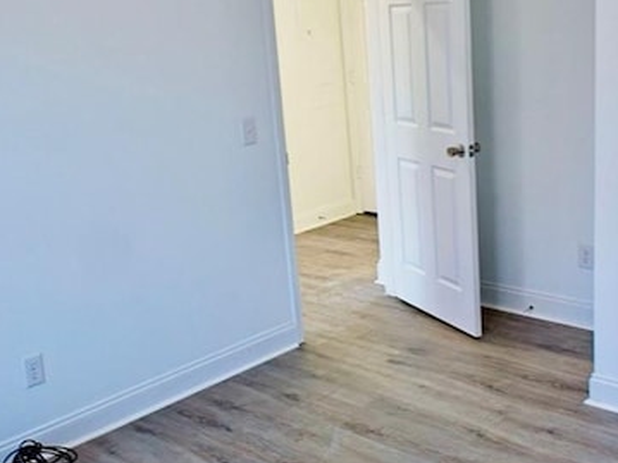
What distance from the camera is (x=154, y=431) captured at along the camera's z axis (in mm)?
3354

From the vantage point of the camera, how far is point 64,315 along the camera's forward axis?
3199 millimetres

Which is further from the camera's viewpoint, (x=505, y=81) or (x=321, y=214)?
(x=321, y=214)

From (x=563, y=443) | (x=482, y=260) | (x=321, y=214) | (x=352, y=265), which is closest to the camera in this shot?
(x=563, y=443)

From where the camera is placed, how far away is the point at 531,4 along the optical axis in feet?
12.6

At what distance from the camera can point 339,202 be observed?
6486mm

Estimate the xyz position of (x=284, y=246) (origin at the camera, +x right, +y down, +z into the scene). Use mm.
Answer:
(-114, 73, 3935)

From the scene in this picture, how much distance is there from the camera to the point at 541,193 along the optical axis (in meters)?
4.03

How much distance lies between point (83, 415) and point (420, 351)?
1.53 meters

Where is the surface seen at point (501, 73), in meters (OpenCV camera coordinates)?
(0.93, -0.77, 4.03)

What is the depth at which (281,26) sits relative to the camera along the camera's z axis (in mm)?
5908

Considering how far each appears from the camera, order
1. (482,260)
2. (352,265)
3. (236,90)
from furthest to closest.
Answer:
(352,265) → (482,260) → (236,90)

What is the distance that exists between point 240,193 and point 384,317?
1.12m

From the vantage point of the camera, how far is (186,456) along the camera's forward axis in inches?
123

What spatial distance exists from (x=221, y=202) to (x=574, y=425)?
170 cm

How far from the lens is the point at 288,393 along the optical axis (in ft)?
11.8

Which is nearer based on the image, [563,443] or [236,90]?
[563,443]

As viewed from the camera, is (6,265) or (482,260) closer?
(6,265)

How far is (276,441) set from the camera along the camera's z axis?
3191 millimetres

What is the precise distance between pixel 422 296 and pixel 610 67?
169cm

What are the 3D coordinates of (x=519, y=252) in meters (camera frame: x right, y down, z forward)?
(1.06, 0.10, 4.19)

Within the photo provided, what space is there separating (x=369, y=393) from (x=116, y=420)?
106 cm

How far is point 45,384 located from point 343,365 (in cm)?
132
